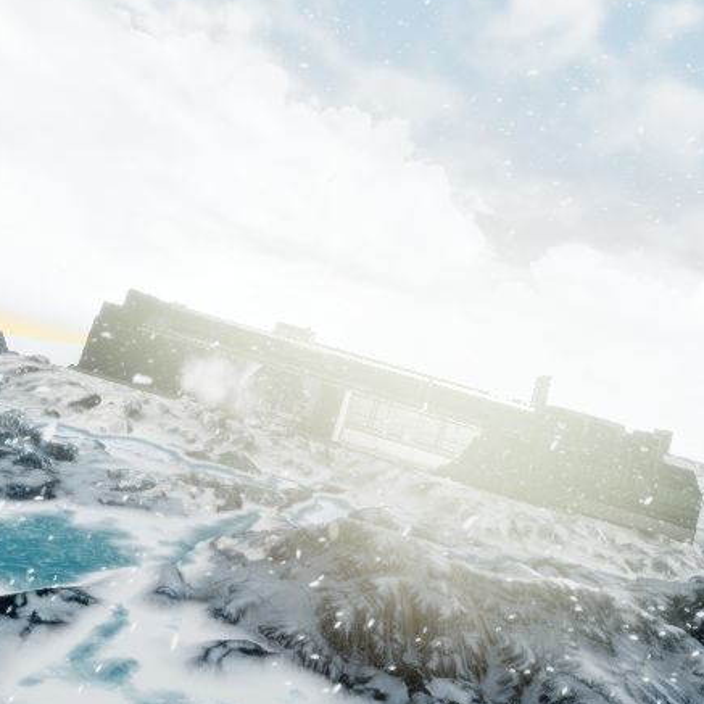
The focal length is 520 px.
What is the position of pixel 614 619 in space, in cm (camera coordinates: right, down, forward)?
(581, 590, 1114)

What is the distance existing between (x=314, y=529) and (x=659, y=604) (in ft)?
31.1

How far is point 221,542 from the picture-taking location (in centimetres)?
1242

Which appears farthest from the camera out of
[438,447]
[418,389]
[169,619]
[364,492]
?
[418,389]

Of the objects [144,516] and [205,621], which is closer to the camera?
[205,621]

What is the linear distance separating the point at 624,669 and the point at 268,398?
28.7 m

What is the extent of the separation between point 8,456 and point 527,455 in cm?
2105

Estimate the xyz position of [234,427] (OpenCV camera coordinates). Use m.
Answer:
(-5.33, 3.53, 24.91)

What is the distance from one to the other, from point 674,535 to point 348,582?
21.6m

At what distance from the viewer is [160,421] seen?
74.6 ft

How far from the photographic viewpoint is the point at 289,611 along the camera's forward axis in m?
9.68

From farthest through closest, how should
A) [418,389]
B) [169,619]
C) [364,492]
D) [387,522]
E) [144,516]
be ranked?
[418,389] > [364,492] > [387,522] > [144,516] > [169,619]

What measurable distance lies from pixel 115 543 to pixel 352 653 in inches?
232

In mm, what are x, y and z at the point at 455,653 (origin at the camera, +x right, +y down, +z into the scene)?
(1796, 5120, 8901)

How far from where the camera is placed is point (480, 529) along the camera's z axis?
19.8m

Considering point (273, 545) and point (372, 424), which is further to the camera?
point (372, 424)

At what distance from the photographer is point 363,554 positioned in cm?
1102

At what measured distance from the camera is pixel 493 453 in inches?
1011

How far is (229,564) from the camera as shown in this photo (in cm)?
1145

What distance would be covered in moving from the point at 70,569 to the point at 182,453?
401 inches

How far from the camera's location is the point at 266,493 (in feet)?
55.5

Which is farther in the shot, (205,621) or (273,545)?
(273,545)

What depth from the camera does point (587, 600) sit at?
1092cm
